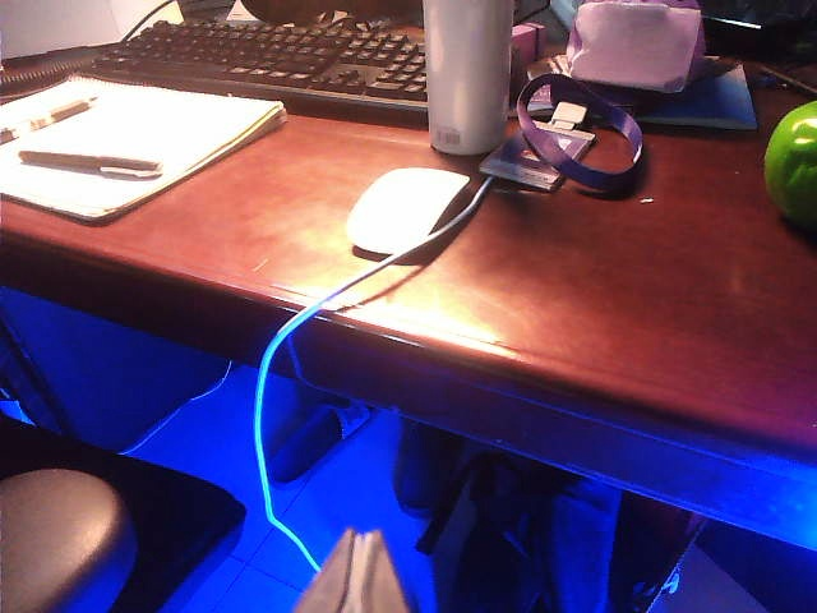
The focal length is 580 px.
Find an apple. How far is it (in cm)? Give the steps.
Position in the image: (789, 160)
Edges: (790, 111), (790, 221)
Apparent span = 221 - 111 = 110 px
Physical span ≈ 6.4 cm
Distance = focal length · physical span / apparent span = 580 · 6.4 / 110 = 33.7 cm
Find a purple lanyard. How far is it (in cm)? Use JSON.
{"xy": [543, 141], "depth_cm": 44.9}
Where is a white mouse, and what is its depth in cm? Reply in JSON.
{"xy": [401, 207], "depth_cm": 38.2}
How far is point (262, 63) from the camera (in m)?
0.620
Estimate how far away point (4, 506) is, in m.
0.295
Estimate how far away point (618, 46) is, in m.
0.490
